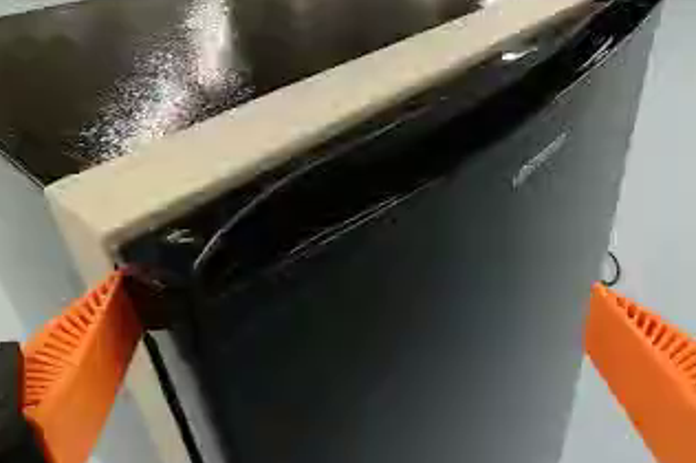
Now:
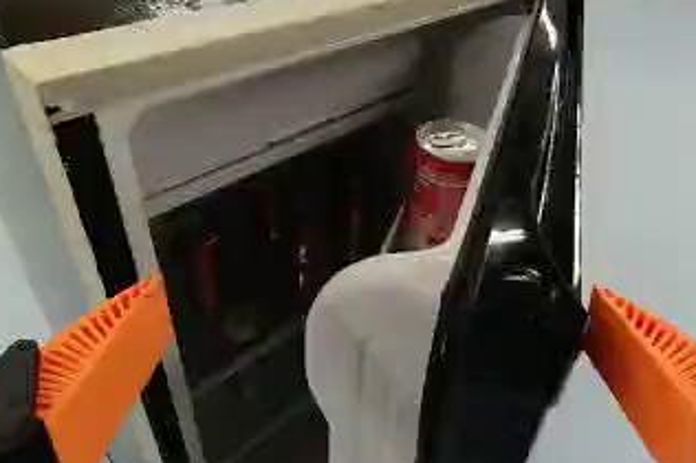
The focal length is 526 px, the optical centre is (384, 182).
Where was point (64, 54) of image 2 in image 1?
[116, 190]
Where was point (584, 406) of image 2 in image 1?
hidden
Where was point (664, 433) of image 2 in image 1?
on the gripper
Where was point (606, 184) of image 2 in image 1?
[643, 198]
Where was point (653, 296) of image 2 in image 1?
out of view
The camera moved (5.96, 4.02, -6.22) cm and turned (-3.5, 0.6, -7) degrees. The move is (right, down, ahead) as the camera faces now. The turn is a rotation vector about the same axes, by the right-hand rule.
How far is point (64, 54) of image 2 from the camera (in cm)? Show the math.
Same point in image 1: (116, 190)
Lens distortion: small
Corrected for the turn = (116, 190) rotated by (3.5, -0.6, 7) degrees = (111, 125)
Shift in y = 125 - 54 = 71 px
Pixels from centre = 125 - 182 = -57 px
Depth = (focal length * move down - pixels from centre * move ahead) / shift = (526 * 4.02 - (-57) * (-6.22)) / 71 = (2114.52 - 354.54) / 71 = 1759.98 / 71 = 24.8 cm
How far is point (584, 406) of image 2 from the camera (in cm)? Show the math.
Same point in image 1: hidden, so can't triangulate
Estimated depth: about 97.4 cm
